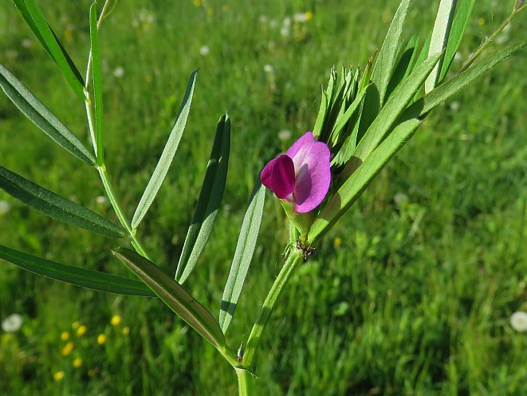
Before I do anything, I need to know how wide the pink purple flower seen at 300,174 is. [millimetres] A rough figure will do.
11 millimeters
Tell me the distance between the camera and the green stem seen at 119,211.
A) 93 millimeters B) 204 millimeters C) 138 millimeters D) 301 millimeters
C
